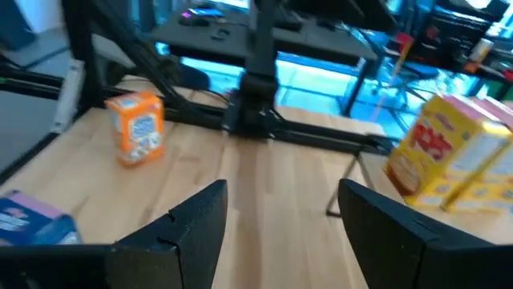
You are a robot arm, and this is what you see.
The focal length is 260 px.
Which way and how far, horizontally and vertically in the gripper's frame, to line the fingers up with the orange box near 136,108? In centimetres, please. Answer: left 21.3 centimetres; down 3.7 centimetres
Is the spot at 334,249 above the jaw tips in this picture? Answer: no
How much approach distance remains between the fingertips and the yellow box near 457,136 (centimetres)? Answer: 15.8 centimetres
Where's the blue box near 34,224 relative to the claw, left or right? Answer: left
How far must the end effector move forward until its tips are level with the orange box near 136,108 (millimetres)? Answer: 314 millimetres
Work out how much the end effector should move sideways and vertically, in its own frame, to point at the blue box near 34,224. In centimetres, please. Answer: left 21.5 centimetres; down 9.3 centimetres
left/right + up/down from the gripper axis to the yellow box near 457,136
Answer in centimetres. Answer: right 19.2 centimetres; down 3.0 centimetres
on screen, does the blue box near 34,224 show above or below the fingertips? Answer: below
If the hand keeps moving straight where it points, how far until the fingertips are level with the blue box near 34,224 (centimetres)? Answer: 9.6 centimetres
